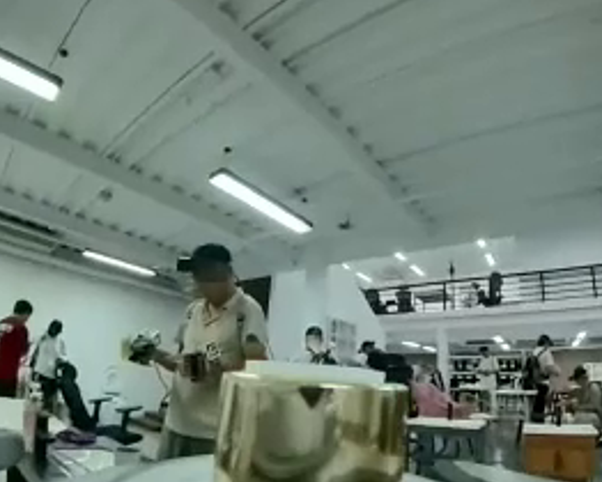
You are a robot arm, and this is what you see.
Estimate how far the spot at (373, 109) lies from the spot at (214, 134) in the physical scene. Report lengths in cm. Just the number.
115.0
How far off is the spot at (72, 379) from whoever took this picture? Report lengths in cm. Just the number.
223.8
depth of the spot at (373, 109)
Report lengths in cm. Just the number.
219.0
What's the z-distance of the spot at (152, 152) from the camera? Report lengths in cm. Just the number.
274.9
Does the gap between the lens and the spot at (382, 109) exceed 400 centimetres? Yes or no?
no
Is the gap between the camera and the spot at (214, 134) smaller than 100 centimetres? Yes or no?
no
